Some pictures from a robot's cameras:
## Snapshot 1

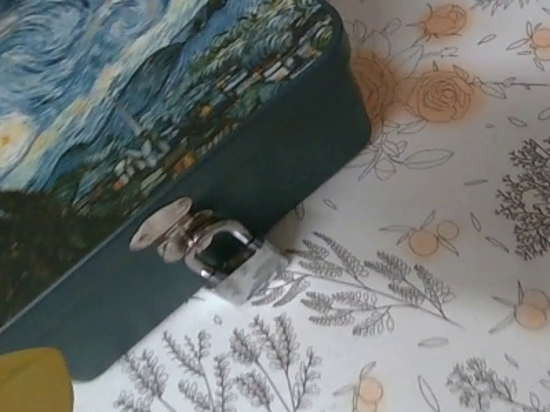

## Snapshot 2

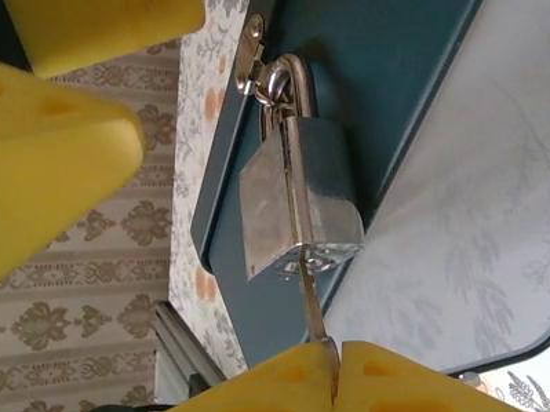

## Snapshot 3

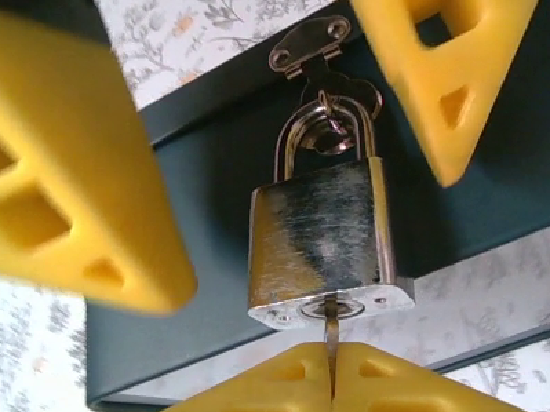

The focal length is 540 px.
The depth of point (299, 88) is 13.2 cm.
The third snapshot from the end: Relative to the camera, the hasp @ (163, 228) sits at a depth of 17.8 cm.
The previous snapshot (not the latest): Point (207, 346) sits 61.9 cm from the camera.
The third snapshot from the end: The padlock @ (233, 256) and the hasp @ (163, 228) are 3.6 cm apart.
